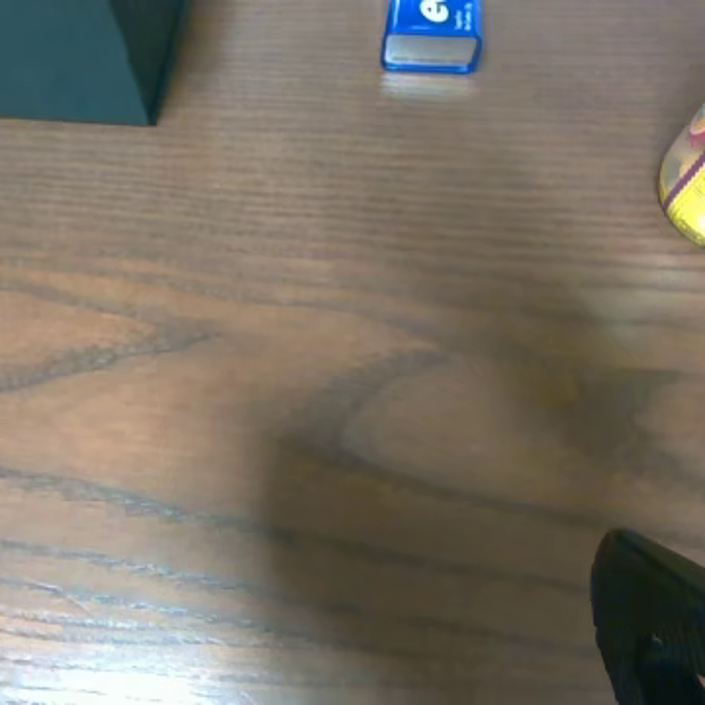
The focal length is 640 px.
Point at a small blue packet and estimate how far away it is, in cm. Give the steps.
Position in the image: (431, 42)
Edges: (384, 37), (480, 37)
Span in pixels = 480 - 384 = 96 px
Physical span: about 3.7 cm
Depth = focal length * physical span / span in pixels = 640 * 3.7 / 96 = 24.7 cm
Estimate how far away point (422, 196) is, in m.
0.24
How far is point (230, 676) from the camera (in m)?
0.18
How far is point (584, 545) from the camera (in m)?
0.19
